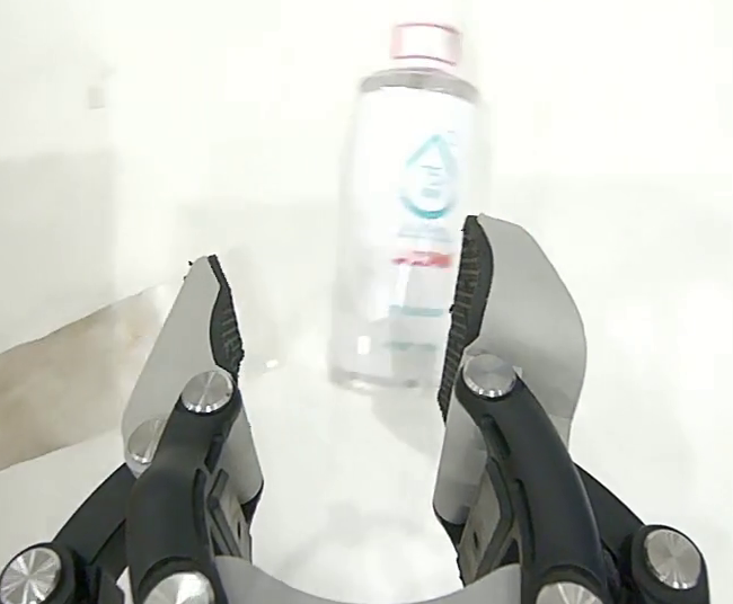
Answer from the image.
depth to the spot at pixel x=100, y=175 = 222 mm
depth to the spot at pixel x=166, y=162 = 214 mm
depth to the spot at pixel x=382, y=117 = 151 mm
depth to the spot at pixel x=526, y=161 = 181 mm
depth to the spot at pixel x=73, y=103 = 224 mm
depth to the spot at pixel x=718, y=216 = 166 mm
